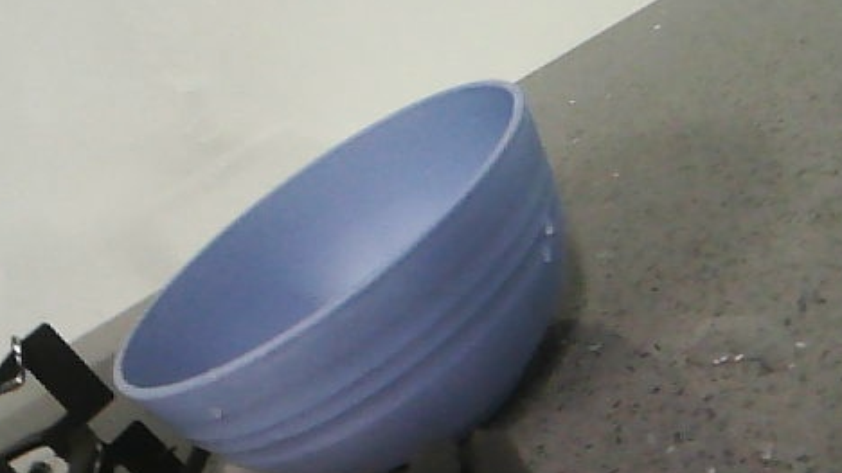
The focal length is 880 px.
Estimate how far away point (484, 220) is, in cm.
21.7
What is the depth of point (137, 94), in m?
0.568
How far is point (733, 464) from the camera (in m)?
0.199
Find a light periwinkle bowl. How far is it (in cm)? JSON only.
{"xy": [274, 285], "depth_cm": 33.0}
